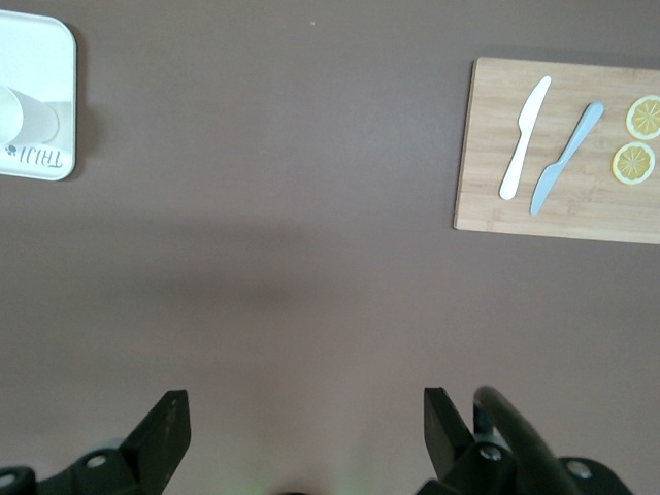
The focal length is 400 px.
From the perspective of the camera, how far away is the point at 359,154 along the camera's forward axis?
58.3 centimetres

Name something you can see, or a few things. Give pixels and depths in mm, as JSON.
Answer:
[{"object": "cup", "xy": [27, 118], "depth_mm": 520}]

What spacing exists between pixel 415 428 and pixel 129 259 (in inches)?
20.98

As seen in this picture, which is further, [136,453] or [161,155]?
[161,155]

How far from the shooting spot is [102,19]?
0.551 meters

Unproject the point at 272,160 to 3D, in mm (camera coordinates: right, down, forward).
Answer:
(-87, -130, 584)

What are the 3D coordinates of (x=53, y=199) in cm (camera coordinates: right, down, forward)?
(-42.1, -7.5, 59.5)

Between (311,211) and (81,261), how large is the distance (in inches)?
14.34

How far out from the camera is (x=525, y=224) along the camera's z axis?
23.10 inches

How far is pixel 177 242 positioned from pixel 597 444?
2.501 ft

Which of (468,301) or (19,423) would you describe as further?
(19,423)

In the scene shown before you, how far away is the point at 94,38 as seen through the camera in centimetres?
55.6

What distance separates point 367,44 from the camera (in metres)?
0.556

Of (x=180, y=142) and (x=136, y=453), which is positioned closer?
(x=136, y=453)

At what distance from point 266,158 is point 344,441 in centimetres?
47.7

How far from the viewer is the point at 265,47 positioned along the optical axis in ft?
1.829

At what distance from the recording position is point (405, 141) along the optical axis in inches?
22.80

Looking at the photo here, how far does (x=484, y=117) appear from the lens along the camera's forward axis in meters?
0.561
